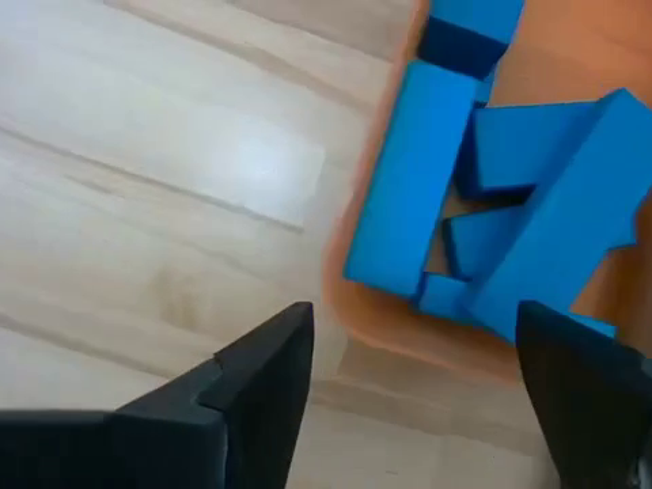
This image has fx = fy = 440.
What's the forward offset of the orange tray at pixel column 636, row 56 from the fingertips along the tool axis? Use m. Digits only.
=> 0.119
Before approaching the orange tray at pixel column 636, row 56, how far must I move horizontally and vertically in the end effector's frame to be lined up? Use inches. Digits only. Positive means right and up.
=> 4.3, 2.6
